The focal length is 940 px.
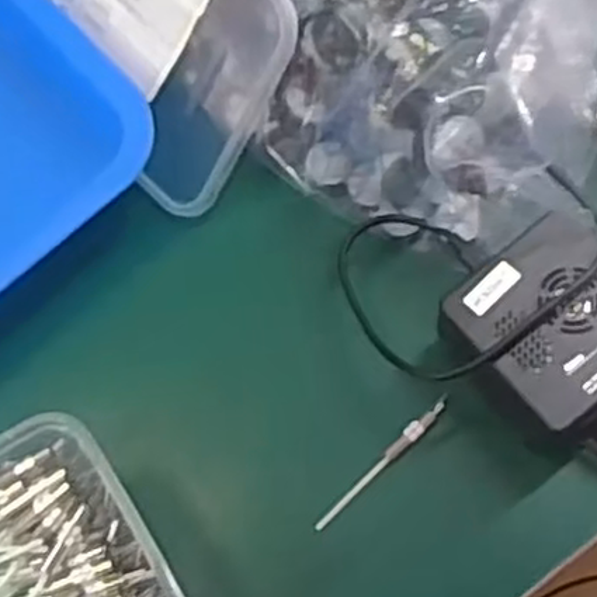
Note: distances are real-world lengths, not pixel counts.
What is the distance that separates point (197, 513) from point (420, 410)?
0.11 metres

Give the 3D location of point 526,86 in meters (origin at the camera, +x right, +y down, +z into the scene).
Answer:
(0.104, -0.096, 0.431)

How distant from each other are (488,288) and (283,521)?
0.461 ft

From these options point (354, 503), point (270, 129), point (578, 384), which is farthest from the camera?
point (270, 129)

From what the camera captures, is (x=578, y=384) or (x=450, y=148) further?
(x=450, y=148)

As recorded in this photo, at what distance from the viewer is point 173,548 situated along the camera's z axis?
0.43 metres

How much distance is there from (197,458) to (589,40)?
10.77 inches

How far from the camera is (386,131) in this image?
437mm

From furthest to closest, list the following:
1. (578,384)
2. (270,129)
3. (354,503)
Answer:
(270,129)
(354,503)
(578,384)

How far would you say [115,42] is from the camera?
488mm

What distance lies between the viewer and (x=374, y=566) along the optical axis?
407mm

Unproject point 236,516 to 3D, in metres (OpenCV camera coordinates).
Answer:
(-0.029, 0.101, 0.432)

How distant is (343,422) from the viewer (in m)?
0.43

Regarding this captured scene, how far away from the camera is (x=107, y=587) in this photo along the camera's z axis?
36.6 cm

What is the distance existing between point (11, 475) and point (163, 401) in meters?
0.09

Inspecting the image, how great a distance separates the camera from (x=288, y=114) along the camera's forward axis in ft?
1.51

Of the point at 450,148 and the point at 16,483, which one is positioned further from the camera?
the point at 450,148

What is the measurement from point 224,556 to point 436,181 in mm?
197

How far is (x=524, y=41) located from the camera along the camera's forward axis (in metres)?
0.44

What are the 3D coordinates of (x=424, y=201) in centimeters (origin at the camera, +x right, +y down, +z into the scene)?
(5.8, -4.4, 43.6)

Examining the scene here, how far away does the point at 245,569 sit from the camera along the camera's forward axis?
42.2cm

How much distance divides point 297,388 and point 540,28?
0.662 ft

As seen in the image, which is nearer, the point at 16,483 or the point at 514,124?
the point at 16,483
